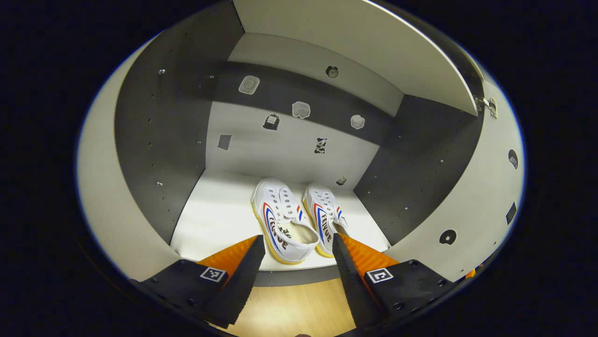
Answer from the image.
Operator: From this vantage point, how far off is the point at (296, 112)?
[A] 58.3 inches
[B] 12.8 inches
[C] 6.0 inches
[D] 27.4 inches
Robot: B
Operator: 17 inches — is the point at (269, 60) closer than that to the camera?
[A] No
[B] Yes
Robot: B
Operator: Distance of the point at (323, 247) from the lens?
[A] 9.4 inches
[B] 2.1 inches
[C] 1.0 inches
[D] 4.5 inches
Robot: A
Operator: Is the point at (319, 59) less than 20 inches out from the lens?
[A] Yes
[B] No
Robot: A
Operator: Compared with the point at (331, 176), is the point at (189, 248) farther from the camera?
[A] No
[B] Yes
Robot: A
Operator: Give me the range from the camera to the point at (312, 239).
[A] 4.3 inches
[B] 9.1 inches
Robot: B
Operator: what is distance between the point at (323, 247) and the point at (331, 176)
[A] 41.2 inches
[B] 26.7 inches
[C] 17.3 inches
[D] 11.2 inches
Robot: D
